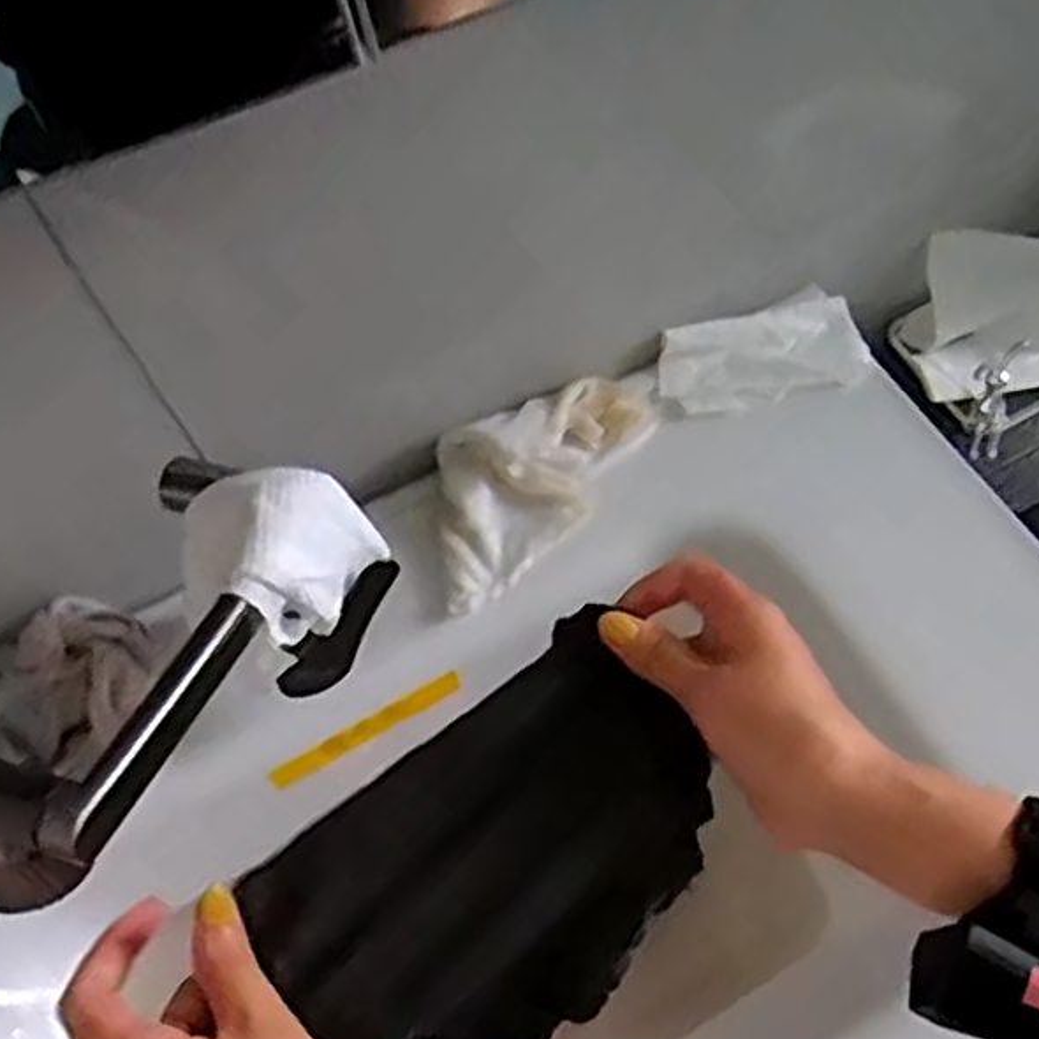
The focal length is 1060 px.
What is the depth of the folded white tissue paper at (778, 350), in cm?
69.6
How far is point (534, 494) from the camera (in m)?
0.624
